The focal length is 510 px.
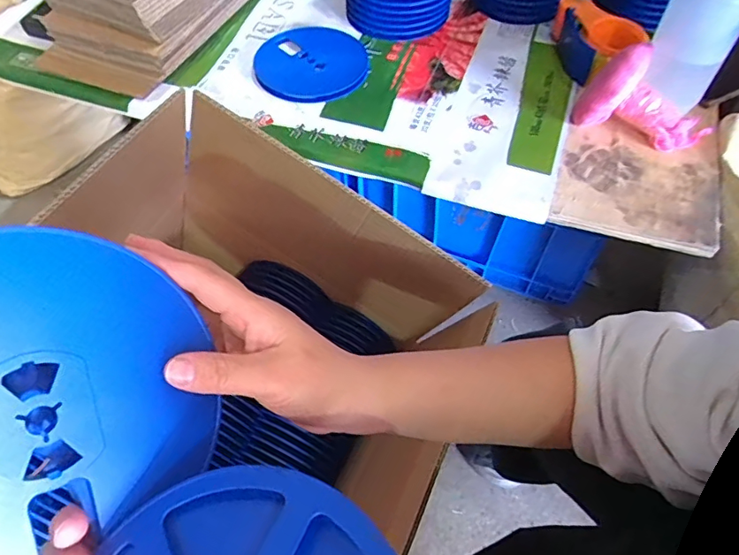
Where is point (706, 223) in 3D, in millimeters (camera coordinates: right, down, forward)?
(410, -66, 620)

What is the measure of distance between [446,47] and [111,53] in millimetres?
519

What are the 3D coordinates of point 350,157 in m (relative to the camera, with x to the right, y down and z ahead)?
(-0.026, -0.163, 0.692)

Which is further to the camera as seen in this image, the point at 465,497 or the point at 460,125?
the point at 465,497

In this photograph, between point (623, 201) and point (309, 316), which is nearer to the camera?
point (623, 201)

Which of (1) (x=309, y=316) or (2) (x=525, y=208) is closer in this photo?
(2) (x=525, y=208)

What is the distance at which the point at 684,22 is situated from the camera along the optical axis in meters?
0.61

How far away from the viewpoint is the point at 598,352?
1.156 feet

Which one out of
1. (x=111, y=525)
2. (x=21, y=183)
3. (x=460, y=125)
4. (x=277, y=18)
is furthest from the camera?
(x=21, y=183)

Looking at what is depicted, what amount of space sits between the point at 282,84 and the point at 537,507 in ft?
2.56

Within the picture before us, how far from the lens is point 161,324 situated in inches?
10.82

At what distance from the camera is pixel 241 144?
61.8 centimetres

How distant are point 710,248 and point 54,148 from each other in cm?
124.3

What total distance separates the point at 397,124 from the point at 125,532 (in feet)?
2.00

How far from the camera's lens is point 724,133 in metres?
0.71

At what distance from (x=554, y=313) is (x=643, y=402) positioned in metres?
0.78

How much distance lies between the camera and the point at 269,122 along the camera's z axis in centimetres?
73.8

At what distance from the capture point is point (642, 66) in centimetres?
65.6

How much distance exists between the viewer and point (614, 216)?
0.63 metres

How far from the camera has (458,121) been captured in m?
0.74

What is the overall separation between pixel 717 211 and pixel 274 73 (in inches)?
25.42

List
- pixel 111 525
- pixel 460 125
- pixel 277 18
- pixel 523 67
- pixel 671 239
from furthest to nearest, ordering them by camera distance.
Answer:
pixel 277 18 > pixel 523 67 > pixel 460 125 > pixel 671 239 > pixel 111 525

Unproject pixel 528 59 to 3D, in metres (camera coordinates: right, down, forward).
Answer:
(0.255, -0.350, 0.820)
